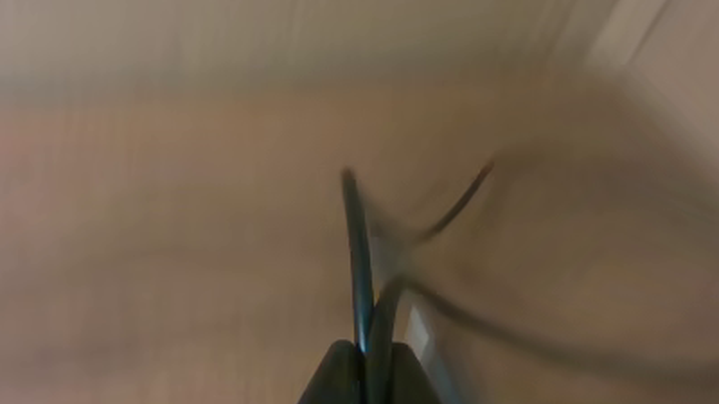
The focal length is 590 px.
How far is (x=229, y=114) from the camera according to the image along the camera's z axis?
0.307m

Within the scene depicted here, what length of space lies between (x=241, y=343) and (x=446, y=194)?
12.8 centimetres

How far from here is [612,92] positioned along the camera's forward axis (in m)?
0.387

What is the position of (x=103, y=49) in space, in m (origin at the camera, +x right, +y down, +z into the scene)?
(-0.117, -0.070, 0.263)

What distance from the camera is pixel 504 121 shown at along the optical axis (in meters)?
0.357

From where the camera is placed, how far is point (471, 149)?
1.067ft

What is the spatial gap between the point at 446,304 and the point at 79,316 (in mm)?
142

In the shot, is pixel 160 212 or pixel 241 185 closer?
pixel 160 212

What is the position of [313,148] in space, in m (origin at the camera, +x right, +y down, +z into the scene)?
(-0.023, -0.028, 0.303)

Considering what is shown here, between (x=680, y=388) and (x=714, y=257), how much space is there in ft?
0.318

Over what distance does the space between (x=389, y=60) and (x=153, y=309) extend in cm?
19.1

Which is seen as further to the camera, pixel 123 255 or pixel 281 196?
pixel 281 196

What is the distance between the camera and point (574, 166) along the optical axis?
33.9 cm

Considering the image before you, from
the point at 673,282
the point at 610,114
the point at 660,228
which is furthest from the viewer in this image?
the point at 610,114

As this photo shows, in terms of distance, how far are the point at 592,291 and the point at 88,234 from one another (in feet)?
0.730

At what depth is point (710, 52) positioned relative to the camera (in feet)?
1.073

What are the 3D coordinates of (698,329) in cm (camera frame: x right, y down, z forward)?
(16.0, 6.0, 27.5)

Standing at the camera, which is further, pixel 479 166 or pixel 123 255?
pixel 479 166

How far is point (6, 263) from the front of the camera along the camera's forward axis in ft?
0.735

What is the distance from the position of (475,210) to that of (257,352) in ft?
0.426

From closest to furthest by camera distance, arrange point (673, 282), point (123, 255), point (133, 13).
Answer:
1. point (123, 255)
2. point (133, 13)
3. point (673, 282)

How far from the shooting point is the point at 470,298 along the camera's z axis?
0.833ft

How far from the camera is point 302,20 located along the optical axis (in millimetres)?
294
